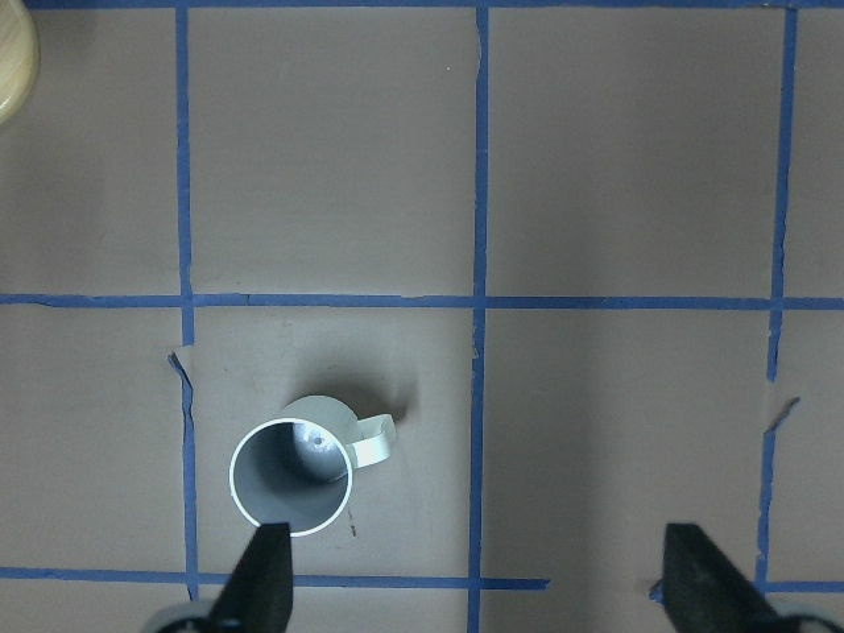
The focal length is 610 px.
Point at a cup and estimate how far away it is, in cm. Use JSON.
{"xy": [292, 467], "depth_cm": 50.8}
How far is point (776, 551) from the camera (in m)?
0.511
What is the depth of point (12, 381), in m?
0.512
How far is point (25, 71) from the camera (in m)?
0.476
